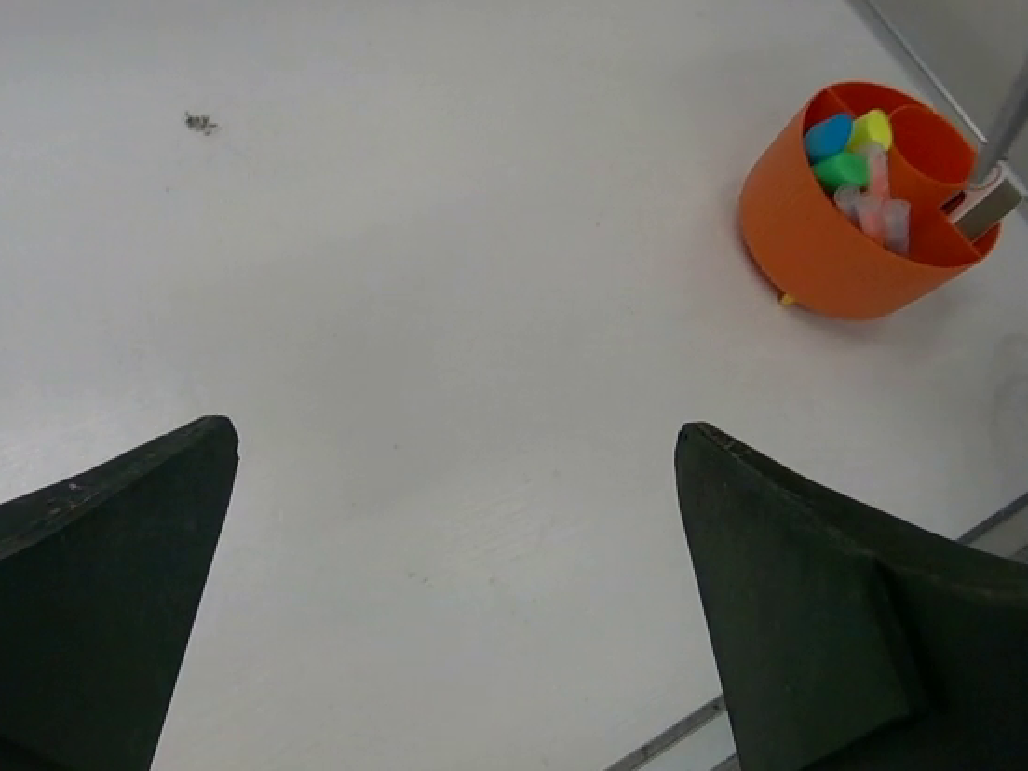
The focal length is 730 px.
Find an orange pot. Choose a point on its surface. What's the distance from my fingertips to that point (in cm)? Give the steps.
Where the fingertips would meet: at (451, 433), depth ≈ 14.9 cm
Orange pot: at (814, 256), depth ≈ 45.8 cm
Forward = object depth - fingertip depth = 45.8 - 14.9 = 30.9 cm
Right of the fingertips ≈ 21.8 cm
Down from the fingertips ≈ -7.7 cm
Distance = sqrt(forward^2 + right^2 + down^2) = sqrt(30.9^2 + 21.8^2 + (-7.7)^2) = 38.6 cm
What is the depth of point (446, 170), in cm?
49.1
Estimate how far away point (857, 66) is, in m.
0.65
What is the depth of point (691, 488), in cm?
13.9
